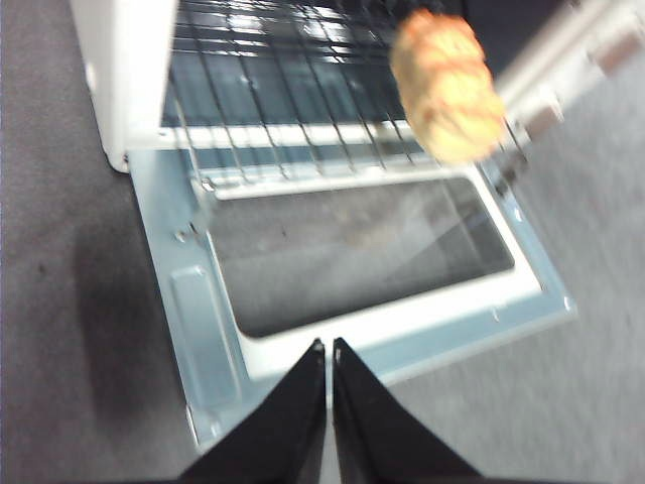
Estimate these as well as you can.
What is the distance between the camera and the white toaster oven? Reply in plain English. 13.5 inches from the camera.
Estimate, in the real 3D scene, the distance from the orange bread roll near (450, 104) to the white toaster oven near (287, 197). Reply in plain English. The distance is about 5.2 inches.
